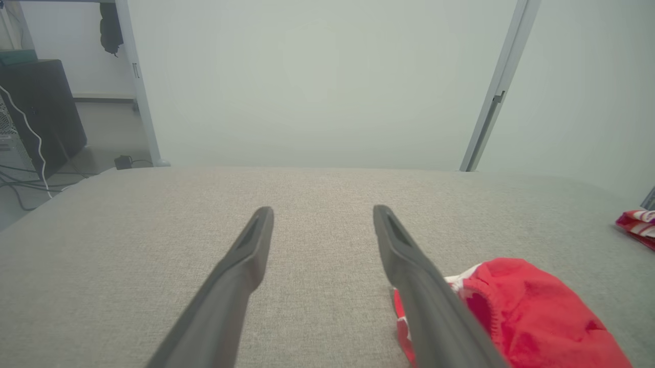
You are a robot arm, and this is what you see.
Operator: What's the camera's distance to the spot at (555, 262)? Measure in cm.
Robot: Approx. 27.9 centimetres
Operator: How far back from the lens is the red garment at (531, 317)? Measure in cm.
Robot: Approx. 17.0 centimetres
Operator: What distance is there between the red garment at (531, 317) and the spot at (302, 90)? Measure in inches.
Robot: Approx. 27.0 inches
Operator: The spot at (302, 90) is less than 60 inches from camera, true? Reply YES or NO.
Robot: YES
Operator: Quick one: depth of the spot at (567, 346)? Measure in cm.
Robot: Approx. 15.4 centimetres
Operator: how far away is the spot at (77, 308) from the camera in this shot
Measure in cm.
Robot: Approx. 19.4 centimetres
